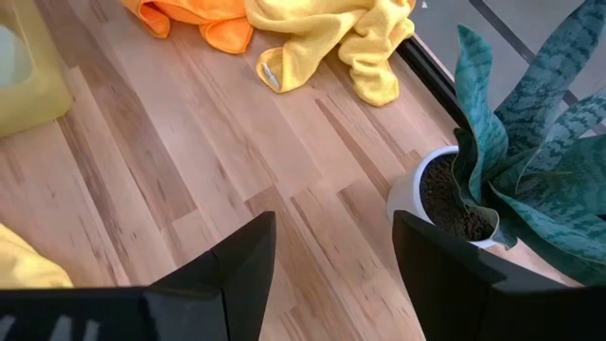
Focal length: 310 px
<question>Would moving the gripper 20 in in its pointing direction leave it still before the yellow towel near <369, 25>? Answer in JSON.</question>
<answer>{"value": false}</answer>
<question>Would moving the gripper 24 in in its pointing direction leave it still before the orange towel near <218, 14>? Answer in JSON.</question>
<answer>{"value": false}</answer>
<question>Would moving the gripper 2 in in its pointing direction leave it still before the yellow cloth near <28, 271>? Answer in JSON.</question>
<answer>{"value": true}</answer>
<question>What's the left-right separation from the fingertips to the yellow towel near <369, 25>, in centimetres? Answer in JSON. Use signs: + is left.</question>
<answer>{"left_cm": -6.1}</answer>
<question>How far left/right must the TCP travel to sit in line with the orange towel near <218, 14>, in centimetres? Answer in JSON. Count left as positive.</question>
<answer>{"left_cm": 12.8}</answer>
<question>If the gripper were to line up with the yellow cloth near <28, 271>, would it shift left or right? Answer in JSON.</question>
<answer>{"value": "left"}</answer>
